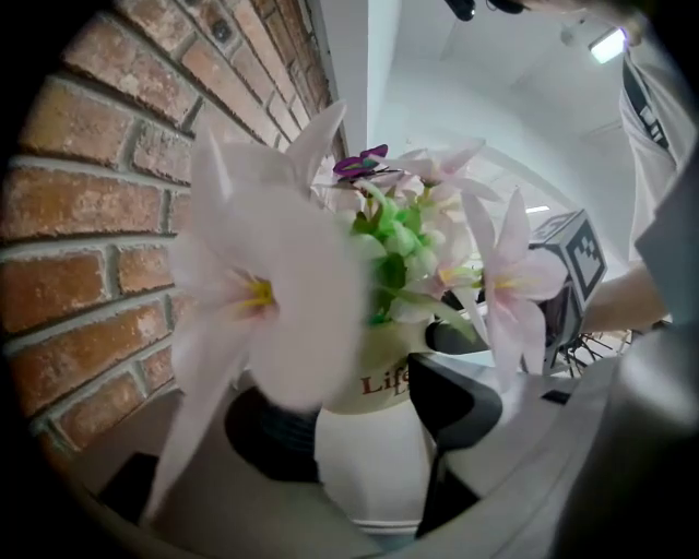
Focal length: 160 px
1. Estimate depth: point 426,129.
Close to 105.5 centimeters.
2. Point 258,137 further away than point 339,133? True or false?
false
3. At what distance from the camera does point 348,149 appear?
66.1 centimeters or so.
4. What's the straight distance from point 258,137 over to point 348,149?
Best guess: 59.9 centimeters.
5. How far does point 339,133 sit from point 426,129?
Roughly 103.1 centimeters.
